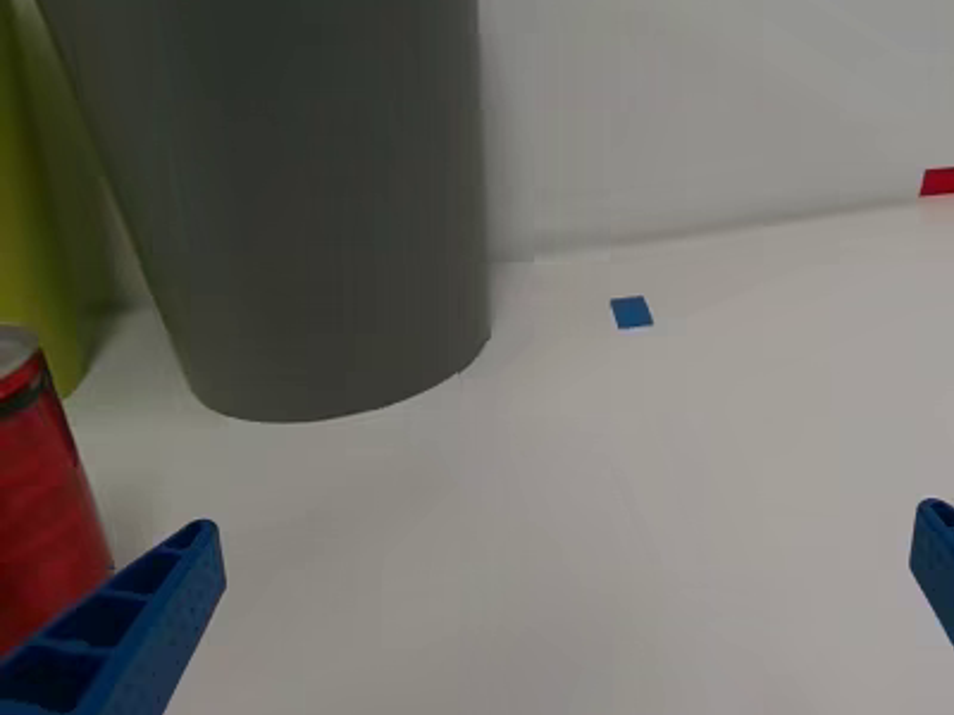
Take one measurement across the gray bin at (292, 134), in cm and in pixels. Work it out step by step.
Real size: about 16.2 cm
Opposite edges: (105, 168), (480, 132)
Size in pixels = sqrt((480 - 105)^2 + (168 - 132)^2) = 377 px
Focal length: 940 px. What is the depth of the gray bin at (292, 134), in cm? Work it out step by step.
Depth = focal length * real size / size in pixels = 940 * 16.2 / 377 = 40.4 cm
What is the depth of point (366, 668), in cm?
28.6
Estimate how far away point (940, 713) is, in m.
0.25
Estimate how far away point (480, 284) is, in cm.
47.1
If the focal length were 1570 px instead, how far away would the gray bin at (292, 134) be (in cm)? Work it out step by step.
Depth = focal length * real size / size in pixels = 1570 * 16.2 / 377 = 67.5 cm
